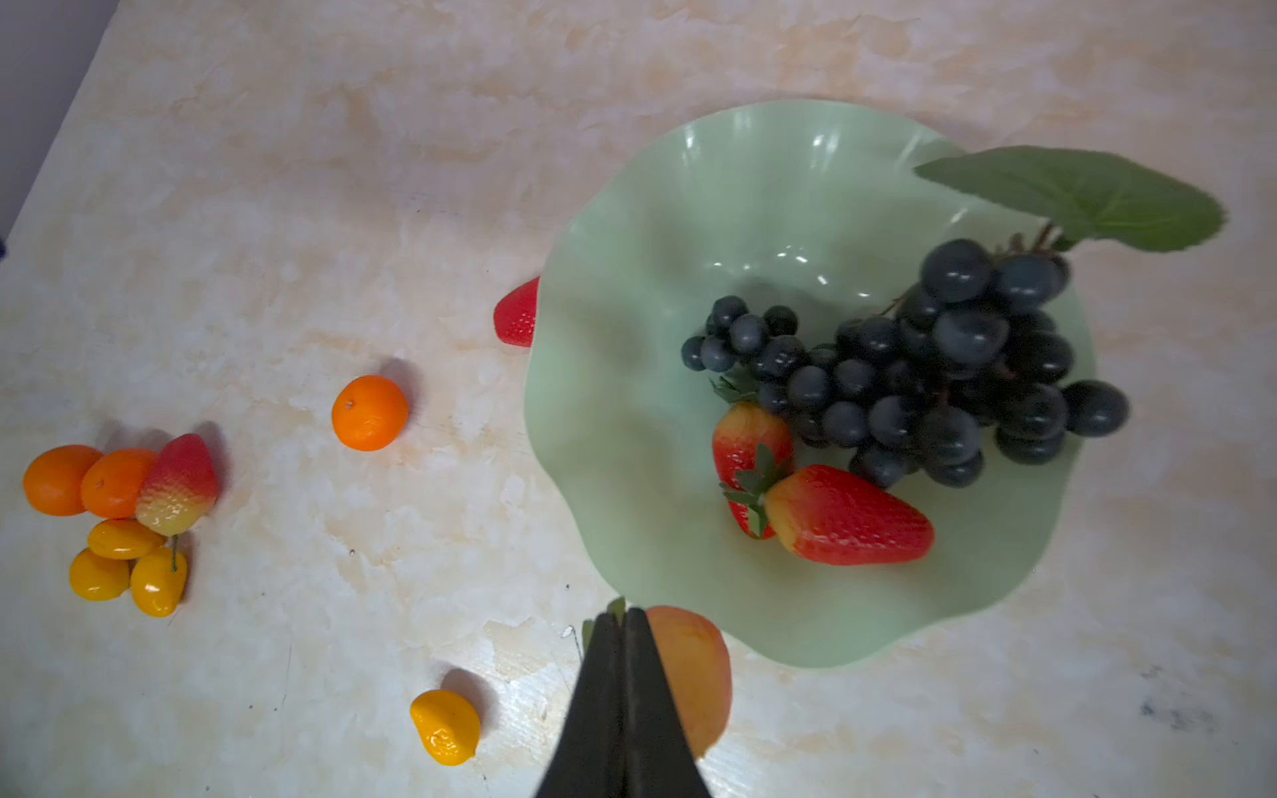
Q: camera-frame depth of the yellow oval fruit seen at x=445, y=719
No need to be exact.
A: ~23 cm
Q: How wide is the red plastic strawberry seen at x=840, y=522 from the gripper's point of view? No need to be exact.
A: ~3 cm
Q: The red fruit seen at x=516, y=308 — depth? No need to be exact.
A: ~26 cm
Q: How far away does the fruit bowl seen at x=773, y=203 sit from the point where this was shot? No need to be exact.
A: ~23 cm
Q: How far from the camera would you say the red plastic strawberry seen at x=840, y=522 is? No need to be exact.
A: ~17 cm
